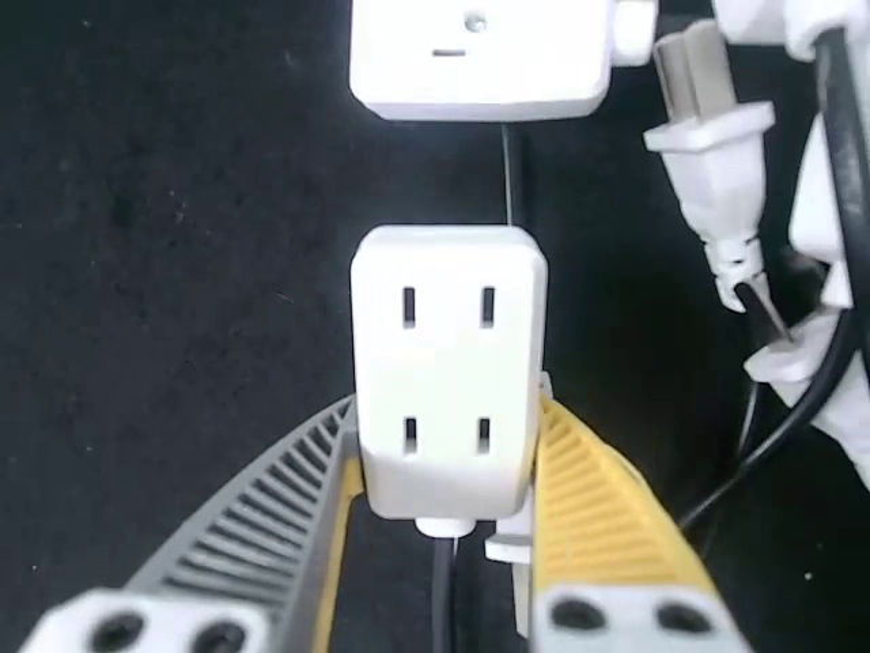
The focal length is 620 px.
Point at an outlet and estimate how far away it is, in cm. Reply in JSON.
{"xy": [449, 299], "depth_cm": 9.9}
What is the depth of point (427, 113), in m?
0.127
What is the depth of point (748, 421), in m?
0.126
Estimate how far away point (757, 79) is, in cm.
12.4
